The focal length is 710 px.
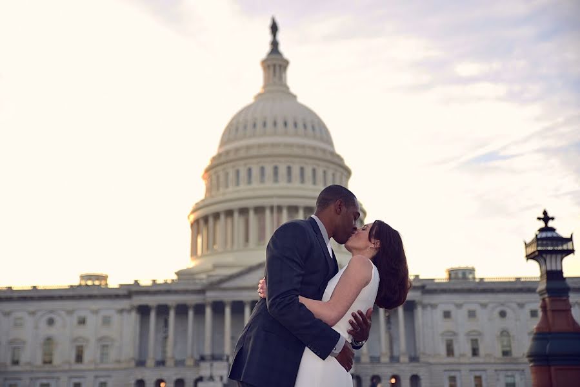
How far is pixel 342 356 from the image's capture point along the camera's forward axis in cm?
691

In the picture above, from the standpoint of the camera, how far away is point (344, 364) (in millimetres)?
6968

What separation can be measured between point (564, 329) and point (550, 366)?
6.22 ft

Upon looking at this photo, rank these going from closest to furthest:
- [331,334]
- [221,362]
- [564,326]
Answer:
1. [331,334]
2. [564,326]
3. [221,362]

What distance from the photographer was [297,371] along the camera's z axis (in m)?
6.93

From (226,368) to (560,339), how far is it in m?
46.3

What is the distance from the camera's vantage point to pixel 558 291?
107 feet

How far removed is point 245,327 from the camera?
756 centimetres

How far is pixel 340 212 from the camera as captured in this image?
7.63m

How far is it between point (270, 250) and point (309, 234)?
46 cm

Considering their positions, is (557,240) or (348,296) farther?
(557,240)

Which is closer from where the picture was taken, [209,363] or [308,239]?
[308,239]

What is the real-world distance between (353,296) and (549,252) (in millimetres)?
29205

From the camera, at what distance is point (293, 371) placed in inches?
272

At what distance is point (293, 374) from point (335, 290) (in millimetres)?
913

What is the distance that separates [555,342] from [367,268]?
26968mm

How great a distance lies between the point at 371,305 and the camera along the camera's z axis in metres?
7.21

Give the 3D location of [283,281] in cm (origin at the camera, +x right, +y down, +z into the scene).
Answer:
(-6, 84, 677)

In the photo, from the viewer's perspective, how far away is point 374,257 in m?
7.52

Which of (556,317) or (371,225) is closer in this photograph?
(371,225)

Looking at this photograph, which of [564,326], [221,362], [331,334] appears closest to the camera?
[331,334]

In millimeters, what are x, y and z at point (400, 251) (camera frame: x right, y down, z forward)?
(1177, 610, 7515)

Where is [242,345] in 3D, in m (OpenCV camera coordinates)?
(-0.49, 1.57, 7.33)
